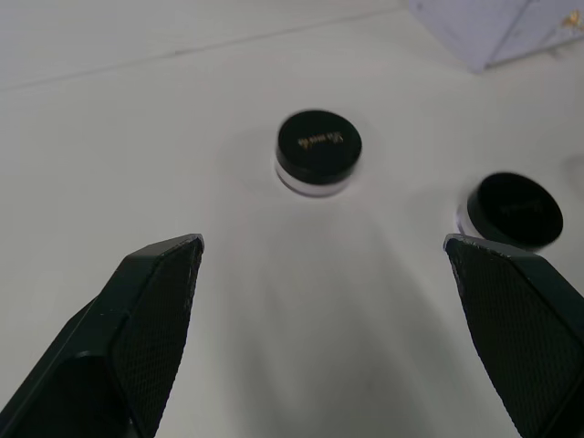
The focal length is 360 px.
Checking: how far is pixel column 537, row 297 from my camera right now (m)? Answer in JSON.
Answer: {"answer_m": 0.066}
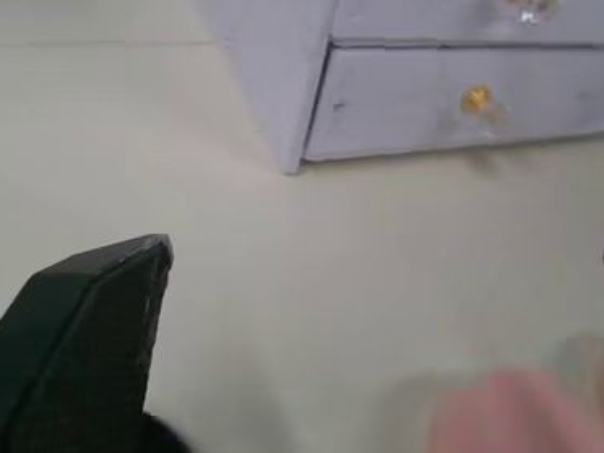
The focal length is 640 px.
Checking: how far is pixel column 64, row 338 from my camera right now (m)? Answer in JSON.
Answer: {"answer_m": 0.065}
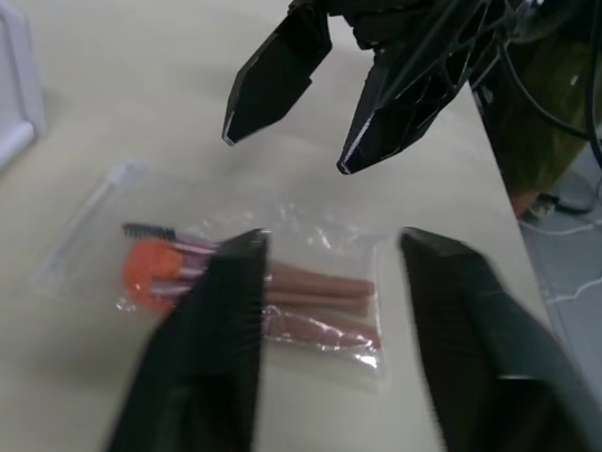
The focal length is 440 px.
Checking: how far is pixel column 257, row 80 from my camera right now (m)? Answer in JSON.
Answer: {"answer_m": 0.190}
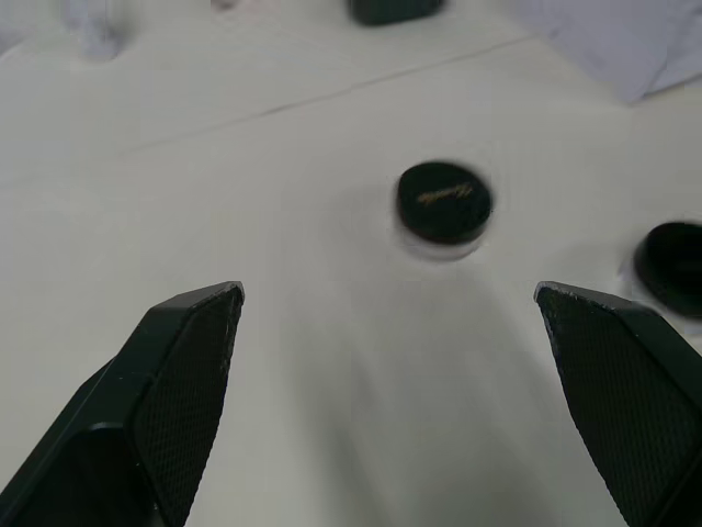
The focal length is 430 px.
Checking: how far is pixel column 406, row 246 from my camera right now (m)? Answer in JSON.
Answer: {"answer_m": 0.238}
